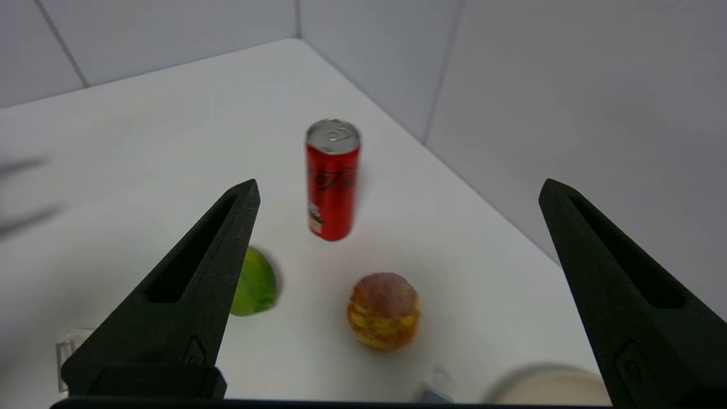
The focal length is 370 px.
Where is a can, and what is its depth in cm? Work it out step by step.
Pixel: (331, 135)
Edge pixels: (307, 179), (355, 179)
Size in the image = 355 - 307 = 48 px
Actual size: about 5.2 cm
Distance from the camera = focal length * actual size / size in the image = 370 * 5.2 / 48 = 40.1 cm
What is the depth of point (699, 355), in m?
0.067
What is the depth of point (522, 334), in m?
0.434
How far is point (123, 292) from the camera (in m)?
0.382
